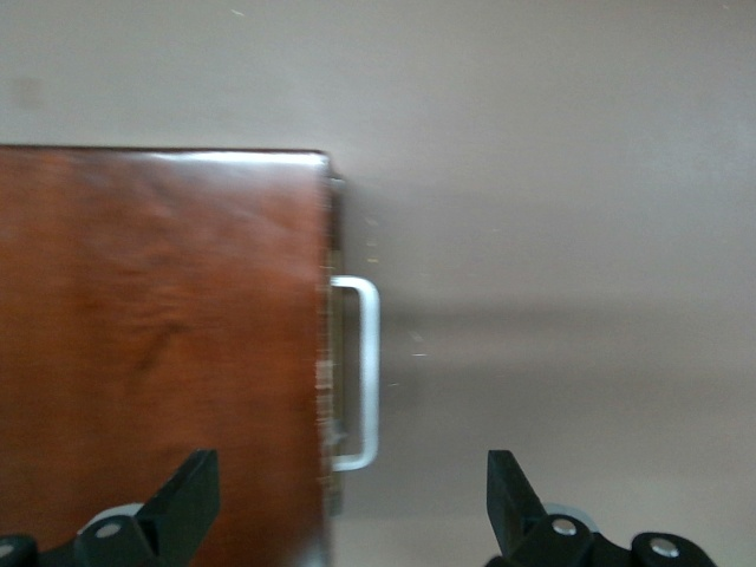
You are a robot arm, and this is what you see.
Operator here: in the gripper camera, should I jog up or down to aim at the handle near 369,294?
up
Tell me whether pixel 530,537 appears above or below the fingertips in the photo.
below
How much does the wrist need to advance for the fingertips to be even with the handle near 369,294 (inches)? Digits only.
10.0
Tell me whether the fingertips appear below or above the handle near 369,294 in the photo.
below
